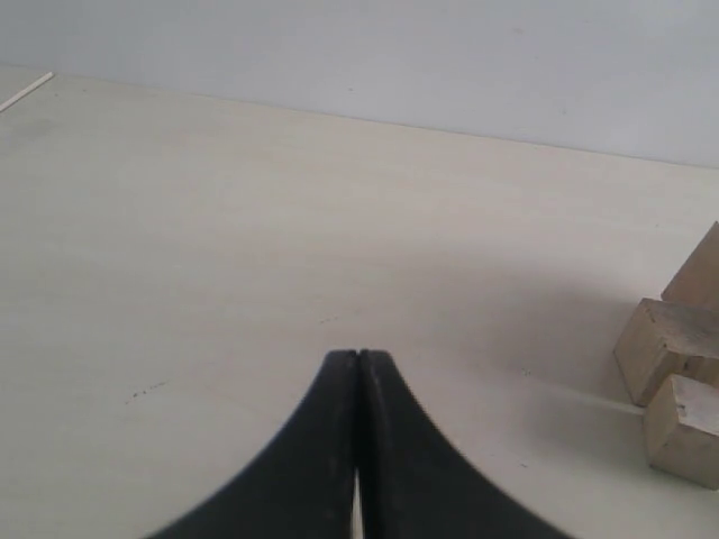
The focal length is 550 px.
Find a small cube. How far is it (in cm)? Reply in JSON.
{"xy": [682, 412], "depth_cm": 30.1}
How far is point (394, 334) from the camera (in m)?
0.382
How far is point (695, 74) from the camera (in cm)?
63.0
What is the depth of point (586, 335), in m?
0.404
